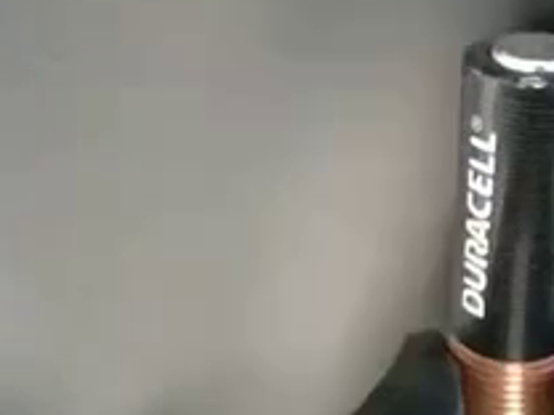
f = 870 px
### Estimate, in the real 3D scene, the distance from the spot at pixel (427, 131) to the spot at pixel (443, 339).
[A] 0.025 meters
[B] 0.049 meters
[A] 0.025 meters

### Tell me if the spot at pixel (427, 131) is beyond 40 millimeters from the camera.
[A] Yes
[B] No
[A] Yes

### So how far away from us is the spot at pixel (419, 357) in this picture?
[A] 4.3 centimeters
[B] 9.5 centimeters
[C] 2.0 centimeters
[B] 9.5 centimeters

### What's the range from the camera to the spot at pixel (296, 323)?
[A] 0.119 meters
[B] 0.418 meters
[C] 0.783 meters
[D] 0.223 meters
[A] 0.119 meters

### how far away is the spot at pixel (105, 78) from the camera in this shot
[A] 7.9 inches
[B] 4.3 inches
[B] 4.3 inches

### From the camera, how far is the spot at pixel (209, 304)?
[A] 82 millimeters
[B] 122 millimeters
[B] 122 millimeters

